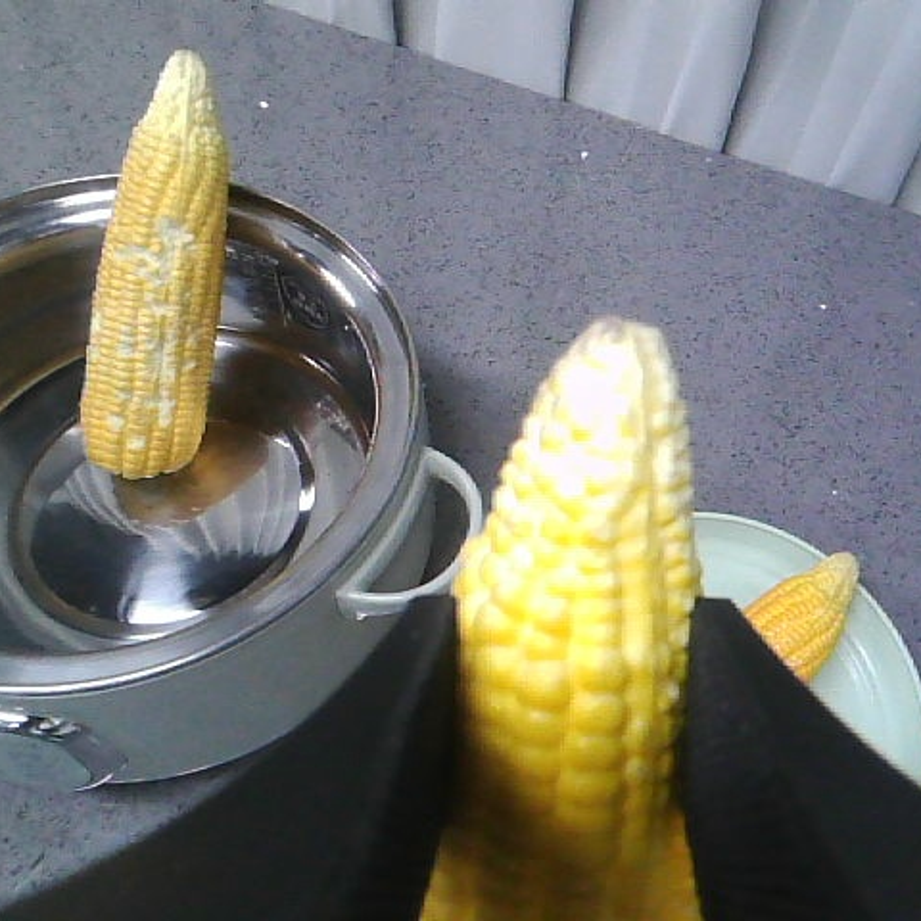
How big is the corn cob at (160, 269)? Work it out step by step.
True span ~ 17.7 cm
Opposite edges: (135, 476), (187, 53)
Span in pixels = sqrt((187 - 135)**2 + (476 - 53)**2) = 426 px
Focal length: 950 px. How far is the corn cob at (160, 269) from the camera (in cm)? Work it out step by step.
Depth = focal length * true span / span in pixels = 950 * 17.7 / 426 = 39.5 cm
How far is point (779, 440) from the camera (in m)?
0.532
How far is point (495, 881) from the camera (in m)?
0.105
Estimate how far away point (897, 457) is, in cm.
53.2
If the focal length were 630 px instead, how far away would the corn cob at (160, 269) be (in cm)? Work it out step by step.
Depth = focal length * true span / span in pixels = 630 * 17.7 / 426 = 26.2 cm
